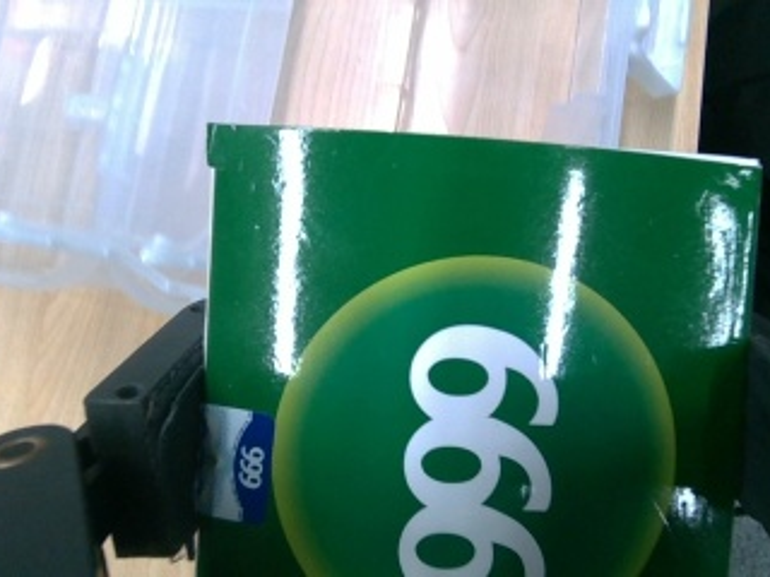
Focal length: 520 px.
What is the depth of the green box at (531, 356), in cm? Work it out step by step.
Actual size: about 7.7 cm
Opposite edges: (207, 349), (741, 361)
Apparent size = sqrt((741 - 207)^2 + (361 - 349)^2) = 534 px
Distance from the camera = focal length * actual size / apparent size = 520 * 7.7 / 534 = 7.5 cm
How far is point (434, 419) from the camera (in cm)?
7.4
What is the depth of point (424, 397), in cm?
7.4
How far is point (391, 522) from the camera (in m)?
0.075
